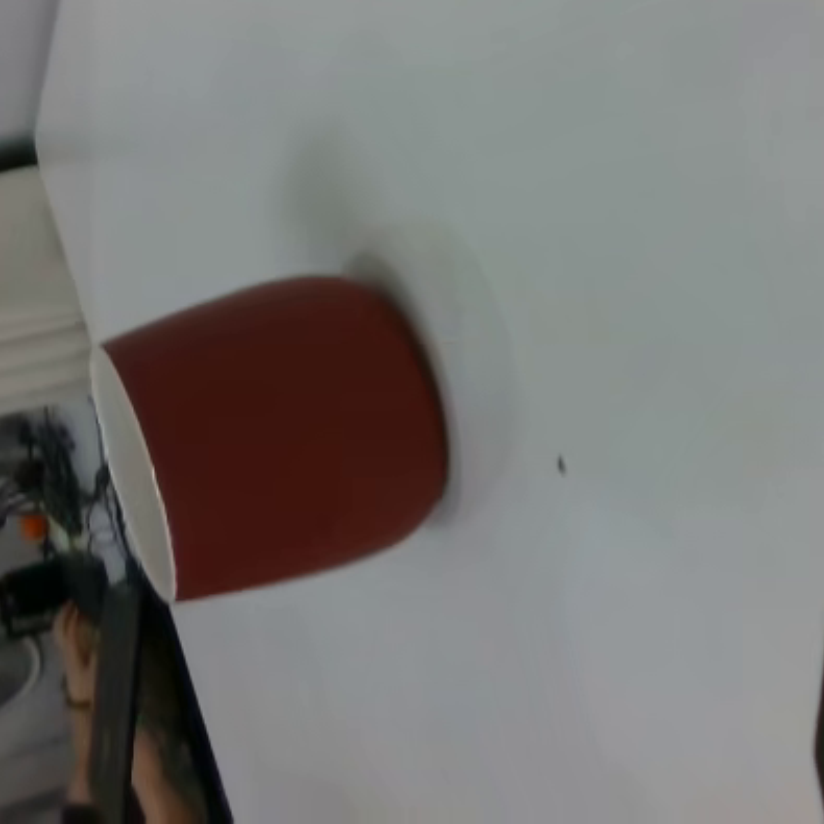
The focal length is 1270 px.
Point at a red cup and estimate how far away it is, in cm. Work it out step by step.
Location: (274, 416)
Opposite edges: (236, 292), (312, 572)
Apparent size = √((312 − 236)² + (572 − 292)²) = 290 px
True size ≈ 8.6 cm
Distance = focal length × true size ÷ apparent size = 1270 × 8.6 ÷ 290 = 37.7 cm
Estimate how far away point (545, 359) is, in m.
0.313
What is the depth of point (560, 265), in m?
0.296
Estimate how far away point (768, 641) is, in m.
0.260
